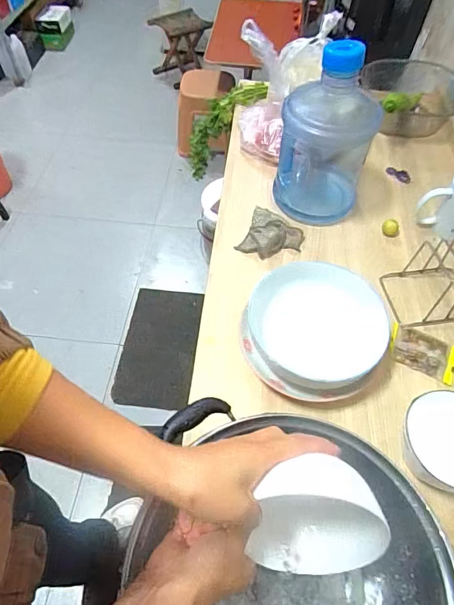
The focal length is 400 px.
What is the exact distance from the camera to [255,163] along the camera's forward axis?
82.0 cm

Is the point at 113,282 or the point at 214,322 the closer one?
the point at 214,322

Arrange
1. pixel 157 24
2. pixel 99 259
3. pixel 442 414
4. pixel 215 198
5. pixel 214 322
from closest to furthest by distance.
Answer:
pixel 442 414 < pixel 214 322 < pixel 215 198 < pixel 99 259 < pixel 157 24

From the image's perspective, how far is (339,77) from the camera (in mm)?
581

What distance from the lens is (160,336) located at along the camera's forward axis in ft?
4.665

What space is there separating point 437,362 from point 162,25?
235.3 centimetres

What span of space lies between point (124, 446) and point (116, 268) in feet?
4.378

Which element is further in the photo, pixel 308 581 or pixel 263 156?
pixel 263 156

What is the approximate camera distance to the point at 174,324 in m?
1.440

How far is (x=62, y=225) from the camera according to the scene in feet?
5.545

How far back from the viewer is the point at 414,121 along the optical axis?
34.02 inches

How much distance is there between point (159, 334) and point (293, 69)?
36.50 inches

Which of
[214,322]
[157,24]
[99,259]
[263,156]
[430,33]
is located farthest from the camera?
[157,24]

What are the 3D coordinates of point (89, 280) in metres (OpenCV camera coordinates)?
(-0.507, -0.081, 1.490)

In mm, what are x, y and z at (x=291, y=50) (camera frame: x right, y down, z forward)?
(121, -475, 761)

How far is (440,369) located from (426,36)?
0.986m

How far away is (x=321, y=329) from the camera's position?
0.599 metres

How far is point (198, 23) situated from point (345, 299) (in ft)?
6.544

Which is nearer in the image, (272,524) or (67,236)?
(272,524)

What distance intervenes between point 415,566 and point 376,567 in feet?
0.117

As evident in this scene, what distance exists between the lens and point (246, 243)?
68.1 cm

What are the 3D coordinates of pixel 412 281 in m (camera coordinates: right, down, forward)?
(0.307, -0.035, 0.669)

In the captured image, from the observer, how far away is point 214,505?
0.278 meters
